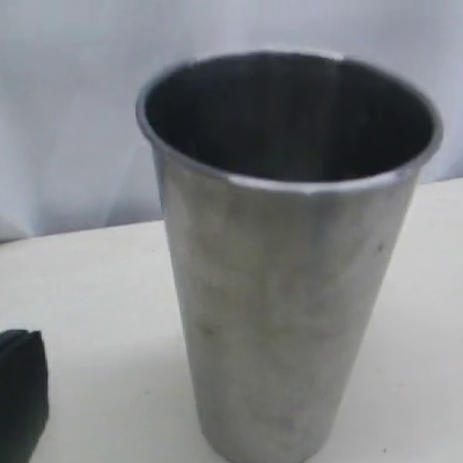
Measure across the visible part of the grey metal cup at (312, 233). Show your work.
Physical size ≈ 12.9 cm
Opposite edges: (275, 52), (344, 390)
Size in the image = √((344 − 275)² + (390 − 52)²) = 345 px
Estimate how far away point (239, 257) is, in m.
0.162
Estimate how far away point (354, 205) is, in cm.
15.3
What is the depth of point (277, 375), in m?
0.195
